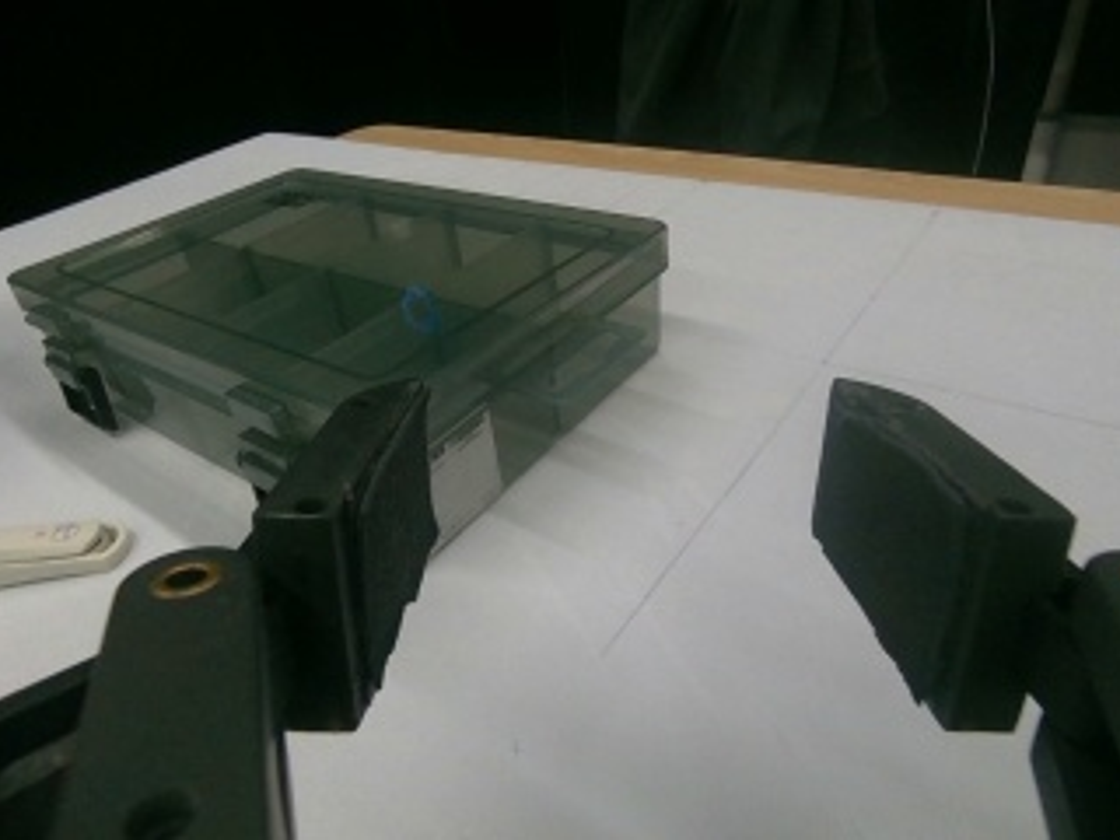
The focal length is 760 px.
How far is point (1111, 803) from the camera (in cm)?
6.0
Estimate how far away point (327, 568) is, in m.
0.070
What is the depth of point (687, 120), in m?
1.073
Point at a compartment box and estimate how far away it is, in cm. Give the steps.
Pixel: (327, 285)
Endpoints: (19, 302), (611, 389)
Size in pixels = sqrt((611 - 19)^2 + (389 - 302)^2) = 598 px
True size: about 20.9 cm
Distance = focal length * true size / size in pixels = 760 * 20.9 / 598 = 26.6 cm
